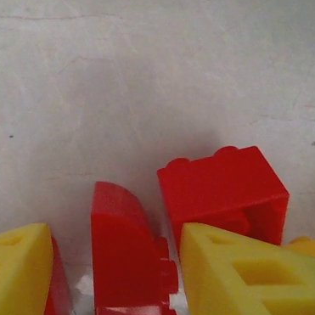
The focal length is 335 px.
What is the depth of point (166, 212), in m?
0.099
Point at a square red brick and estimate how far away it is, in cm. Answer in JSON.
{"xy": [222, 190], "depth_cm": 9.3}
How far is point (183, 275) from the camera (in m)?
0.089
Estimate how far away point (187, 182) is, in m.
0.098
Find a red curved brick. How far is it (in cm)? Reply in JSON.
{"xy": [129, 245], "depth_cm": 9.1}
